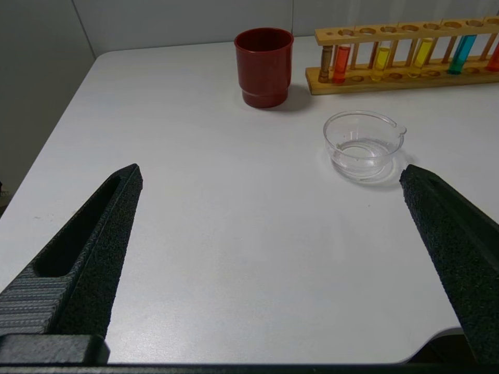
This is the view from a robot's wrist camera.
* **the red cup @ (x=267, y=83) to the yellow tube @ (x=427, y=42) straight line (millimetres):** 235
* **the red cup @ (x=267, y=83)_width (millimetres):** 74
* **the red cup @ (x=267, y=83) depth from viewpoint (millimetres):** 465
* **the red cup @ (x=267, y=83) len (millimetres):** 115
